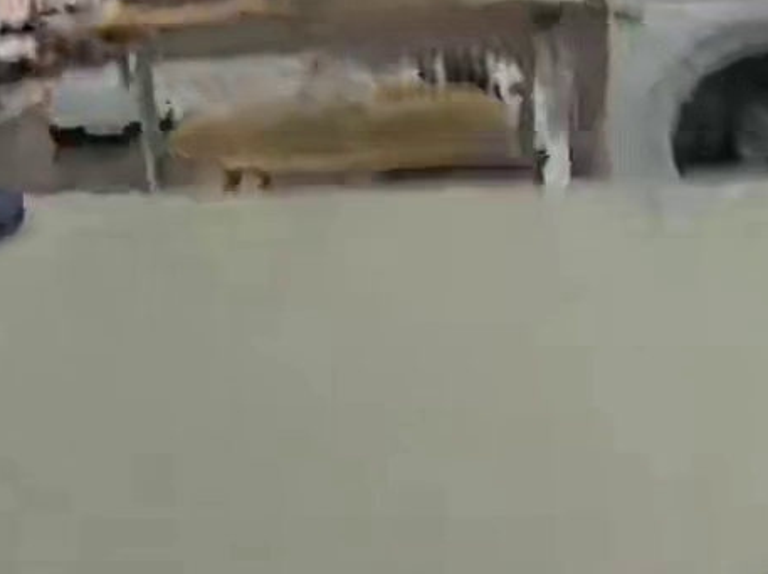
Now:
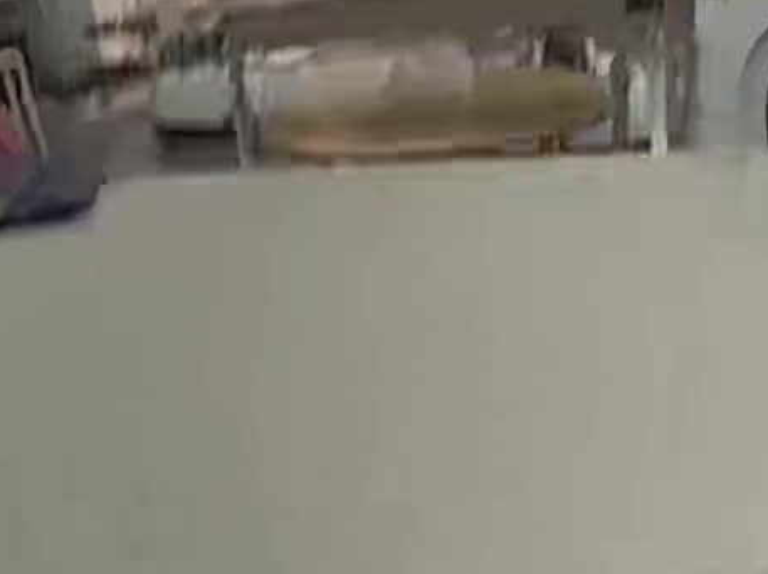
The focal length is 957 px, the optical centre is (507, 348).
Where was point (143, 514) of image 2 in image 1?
[121, 542]
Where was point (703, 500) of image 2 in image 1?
[658, 524]
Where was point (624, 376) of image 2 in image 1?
[572, 406]
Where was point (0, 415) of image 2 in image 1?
out of view
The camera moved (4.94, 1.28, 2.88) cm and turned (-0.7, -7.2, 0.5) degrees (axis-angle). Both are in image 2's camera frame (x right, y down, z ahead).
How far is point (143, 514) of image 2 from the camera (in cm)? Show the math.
In image 1: (121, 542)
Lens distortion: too large to triangulate
Depth ~ 49.7 cm
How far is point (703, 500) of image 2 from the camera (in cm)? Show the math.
In image 1: (658, 524)
Lens distortion: small
Without the rotation = (658, 524) rotated by (0.7, 7.2, -0.5) degrees = (785, 515)
Parallax in x = 785 - 703 = 82 px
Pixels from centre = 785 - 507 = 278 px
Depth = (focal length * move right - pixels from centre * move ahead) / parallax = (957 * 4.94 - 278 * 2.88) / 82 = (4727.58 - 800.64) / 82 = 3926.94 / 82 = 47.9 cm
